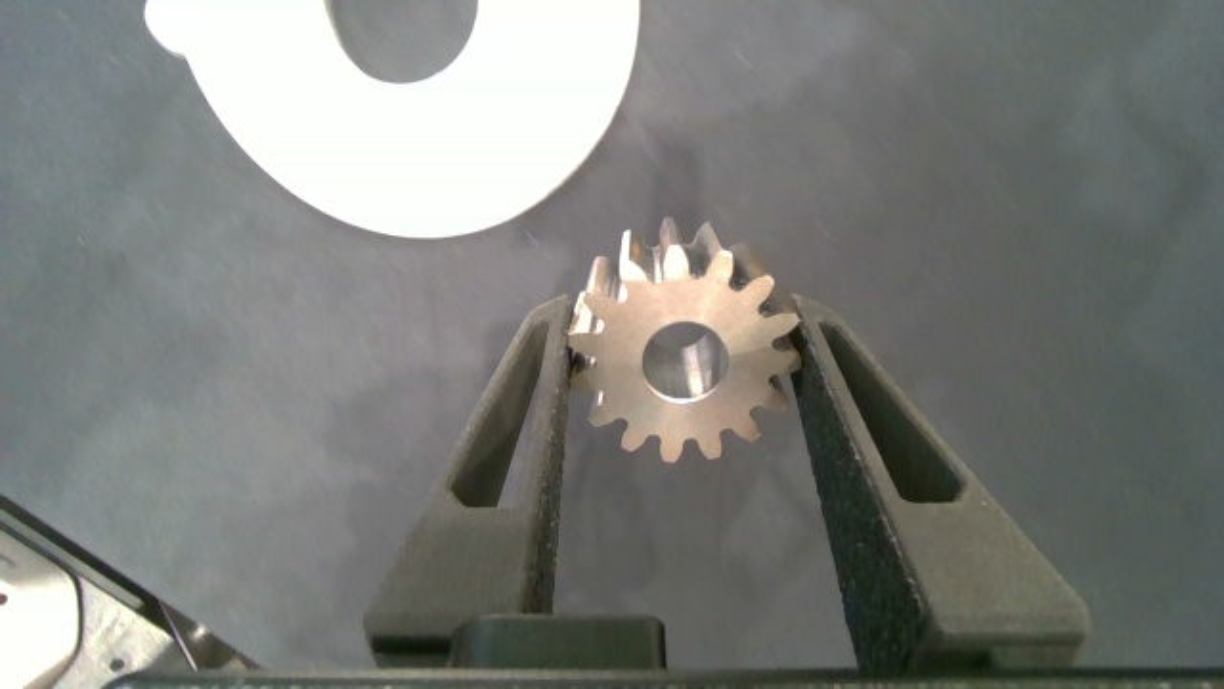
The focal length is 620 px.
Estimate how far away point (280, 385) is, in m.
0.23
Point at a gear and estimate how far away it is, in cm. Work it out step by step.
Position in the image: (691, 360)
Opposite edges: (575, 310), (789, 371)
Size in pixels = sqrt((789 - 575)^2 + (371 - 310)^2) = 223 px
Physical size ≈ 3.9 cm
Distance from the camera = focal length * physical size / size in pixels = 620 * 3.9 / 223 = 10.8 cm
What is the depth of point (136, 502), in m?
0.24
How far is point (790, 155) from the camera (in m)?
0.20
